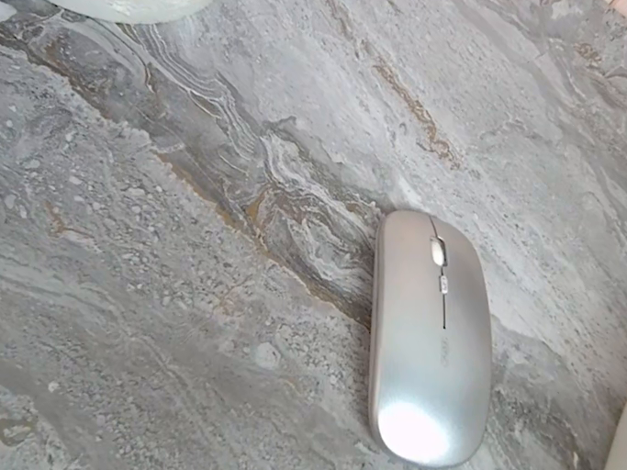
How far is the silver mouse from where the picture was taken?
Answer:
10.3 inches
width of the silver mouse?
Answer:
2.1 inches
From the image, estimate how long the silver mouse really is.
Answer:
4.1 inches
